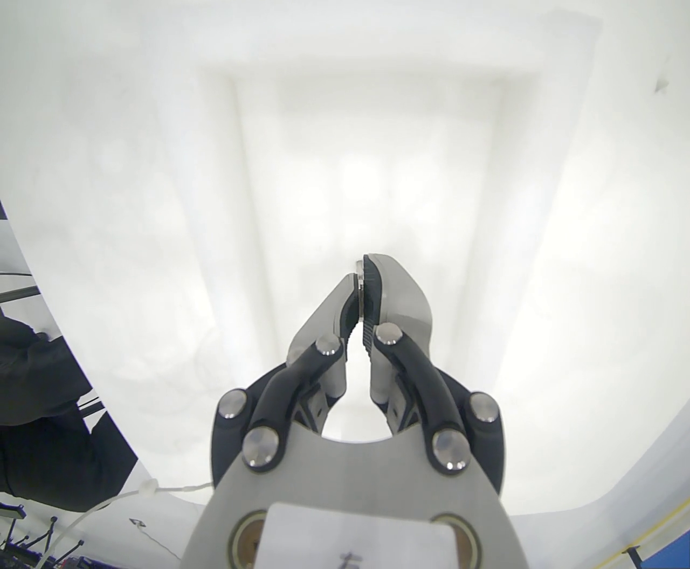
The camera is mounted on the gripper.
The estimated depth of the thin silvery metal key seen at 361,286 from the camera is 12 centimetres.
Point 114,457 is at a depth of 64 centimetres.
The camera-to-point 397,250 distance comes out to 15 centimetres.
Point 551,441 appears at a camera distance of 22 centimetres.
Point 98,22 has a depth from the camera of 11 centimetres.
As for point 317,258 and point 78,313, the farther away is point 78,313.
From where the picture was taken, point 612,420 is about 20 centimetres away.
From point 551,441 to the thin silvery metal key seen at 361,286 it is 25 centimetres.
